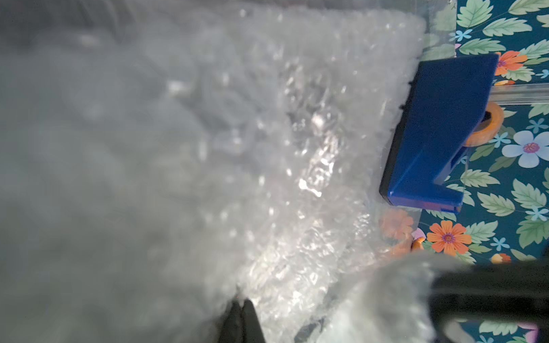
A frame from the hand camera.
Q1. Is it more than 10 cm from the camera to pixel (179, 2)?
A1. no

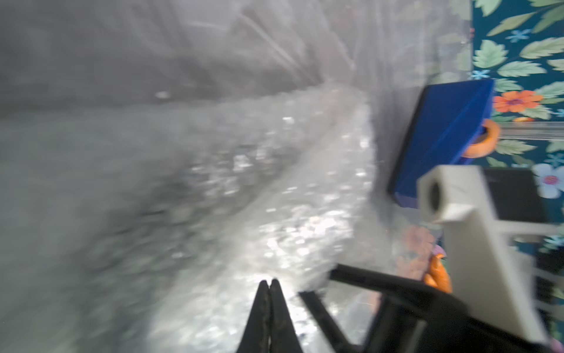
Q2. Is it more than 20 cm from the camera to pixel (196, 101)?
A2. no

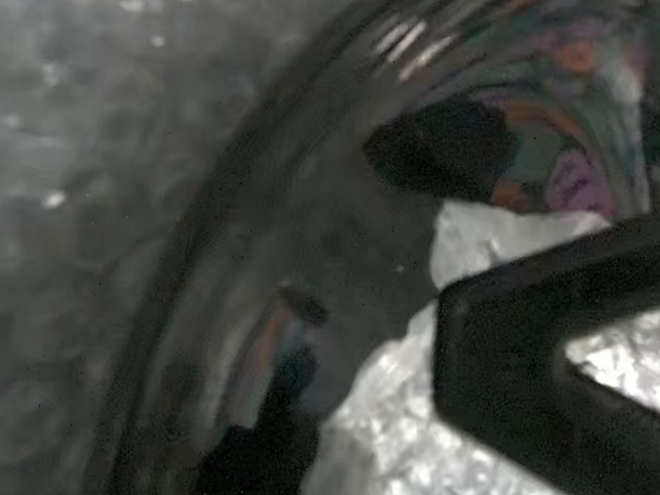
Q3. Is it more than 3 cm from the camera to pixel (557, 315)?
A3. yes

